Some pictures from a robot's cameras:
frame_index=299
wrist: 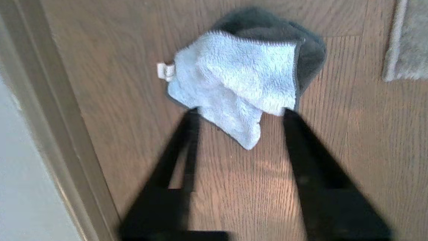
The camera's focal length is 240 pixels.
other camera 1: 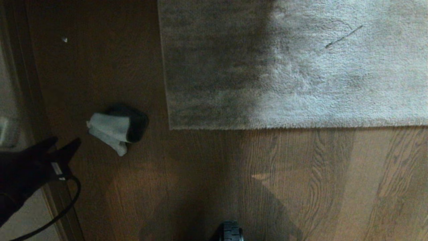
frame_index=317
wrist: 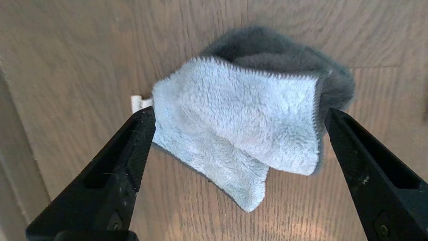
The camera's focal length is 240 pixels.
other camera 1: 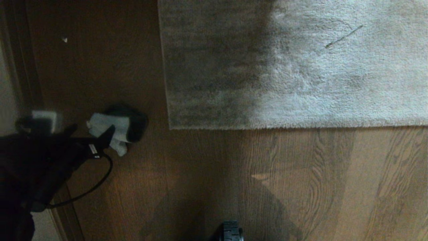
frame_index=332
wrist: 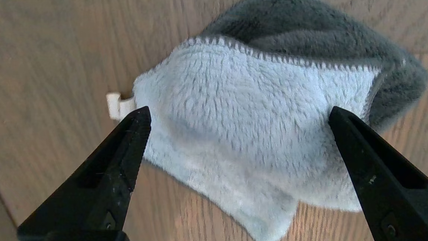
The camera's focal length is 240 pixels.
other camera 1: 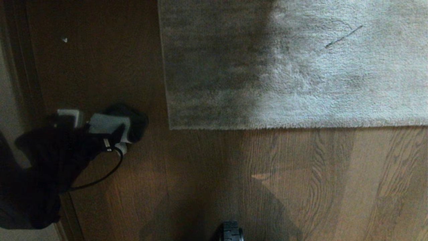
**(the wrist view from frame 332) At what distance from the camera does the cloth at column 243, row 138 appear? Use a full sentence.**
The photo places the cloth at column 243, row 138 at a depth of 4.3 in.

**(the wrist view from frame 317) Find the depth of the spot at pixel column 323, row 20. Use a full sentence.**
From the look of it, the spot at pixel column 323, row 20 is 7.4 in from the camera.

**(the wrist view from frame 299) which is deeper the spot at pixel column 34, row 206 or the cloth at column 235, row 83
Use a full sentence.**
Of the pair the spot at pixel column 34, row 206 and the cloth at column 235, row 83, the one farther out is the spot at pixel column 34, row 206.

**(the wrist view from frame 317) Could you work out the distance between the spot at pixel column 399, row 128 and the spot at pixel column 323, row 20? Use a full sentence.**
A straight line from the spot at pixel column 399, row 128 to the spot at pixel column 323, row 20 would be 4.7 in long.

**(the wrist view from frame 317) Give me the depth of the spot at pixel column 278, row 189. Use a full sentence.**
Seen from the camera, the spot at pixel column 278, row 189 lies at a depth of 9.8 in.

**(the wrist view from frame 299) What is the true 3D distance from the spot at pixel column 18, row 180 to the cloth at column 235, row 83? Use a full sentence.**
From the spot at pixel column 18, row 180 to the cloth at column 235, row 83 it is 10.2 in.

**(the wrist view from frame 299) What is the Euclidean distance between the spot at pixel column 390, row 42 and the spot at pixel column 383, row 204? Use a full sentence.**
A string stretched from the spot at pixel column 390, row 42 to the spot at pixel column 383, row 204 would measure 9.7 in.

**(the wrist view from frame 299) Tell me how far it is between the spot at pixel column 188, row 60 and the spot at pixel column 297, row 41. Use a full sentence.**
Measured in 3D, the distance from the spot at pixel column 188, row 60 to the spot at pixel column 297, row 41 is 4.6 in.

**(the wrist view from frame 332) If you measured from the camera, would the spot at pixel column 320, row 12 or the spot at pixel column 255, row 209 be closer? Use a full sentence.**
The spot at pixel column 320, row 12 and the spot at pixel column 255, row 209 differ in depth, and the closer of them is the spot at pixel column 320, row 12.

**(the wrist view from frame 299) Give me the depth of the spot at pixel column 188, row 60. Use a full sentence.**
The camera is separated from the spot at pixel column 188, row 60 by 10.8 in.

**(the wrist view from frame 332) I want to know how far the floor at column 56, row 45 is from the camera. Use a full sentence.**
From the lens, the floor at column 56, row 45 is about 6.2 in away.

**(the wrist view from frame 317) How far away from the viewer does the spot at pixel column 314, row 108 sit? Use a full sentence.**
The spot at pixel column 314, row 108 is at a depth of 6.6 in.

